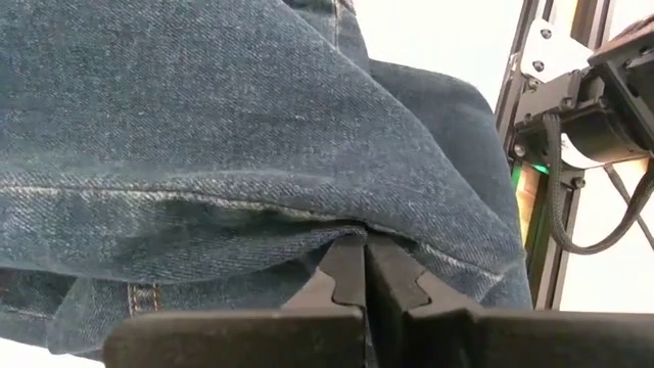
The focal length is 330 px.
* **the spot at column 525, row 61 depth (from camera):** 0.238 meters.
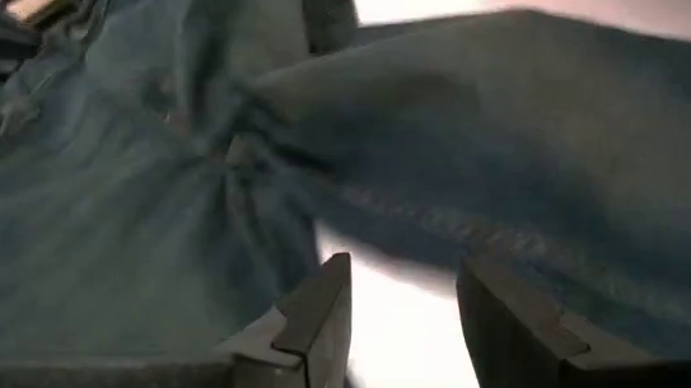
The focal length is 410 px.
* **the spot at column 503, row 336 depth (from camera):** 0.081 meters.
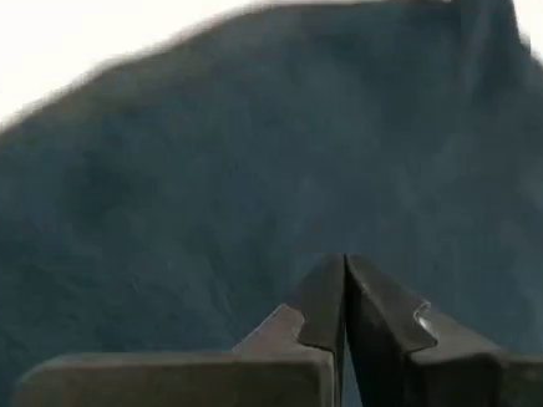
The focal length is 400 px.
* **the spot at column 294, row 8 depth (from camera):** 0.252 meters.
